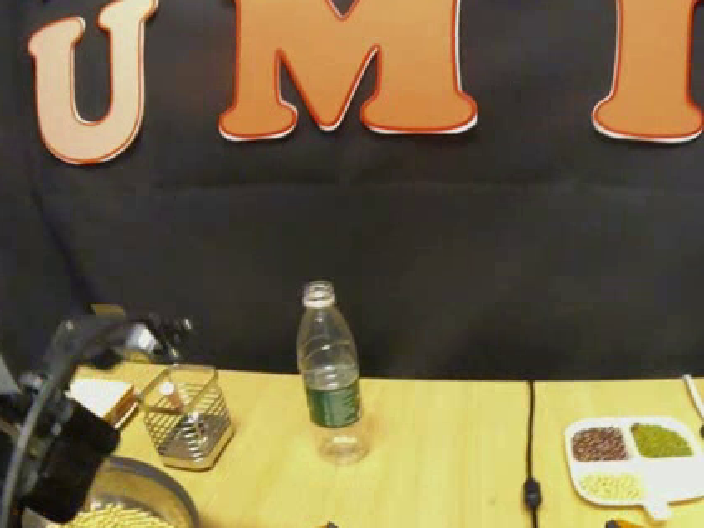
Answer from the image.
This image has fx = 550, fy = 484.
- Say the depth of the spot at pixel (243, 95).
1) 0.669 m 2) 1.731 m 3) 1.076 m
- 1
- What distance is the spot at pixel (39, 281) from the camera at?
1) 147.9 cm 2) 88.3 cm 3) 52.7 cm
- 2
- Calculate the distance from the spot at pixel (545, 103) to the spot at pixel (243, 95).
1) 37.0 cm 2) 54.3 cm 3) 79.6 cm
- 1
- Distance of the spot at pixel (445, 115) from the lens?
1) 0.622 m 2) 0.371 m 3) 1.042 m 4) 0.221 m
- 1
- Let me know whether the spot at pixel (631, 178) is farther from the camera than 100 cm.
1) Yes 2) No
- 2
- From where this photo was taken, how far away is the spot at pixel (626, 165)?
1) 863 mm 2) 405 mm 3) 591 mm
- 3
